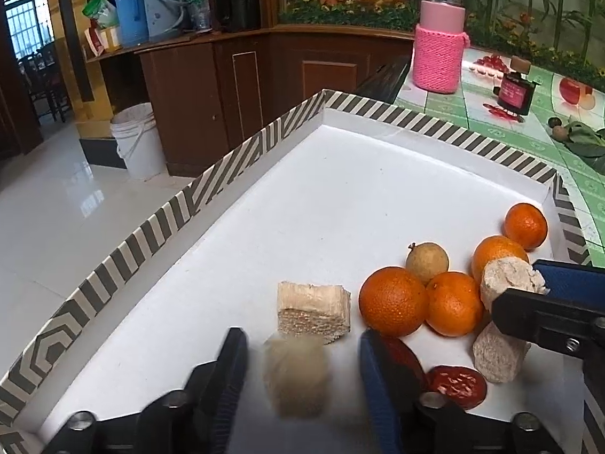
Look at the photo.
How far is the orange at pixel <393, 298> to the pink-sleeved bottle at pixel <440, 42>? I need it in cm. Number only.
43.5
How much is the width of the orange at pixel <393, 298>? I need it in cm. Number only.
3.1
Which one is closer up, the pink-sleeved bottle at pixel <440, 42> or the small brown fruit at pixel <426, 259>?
small brown fruit
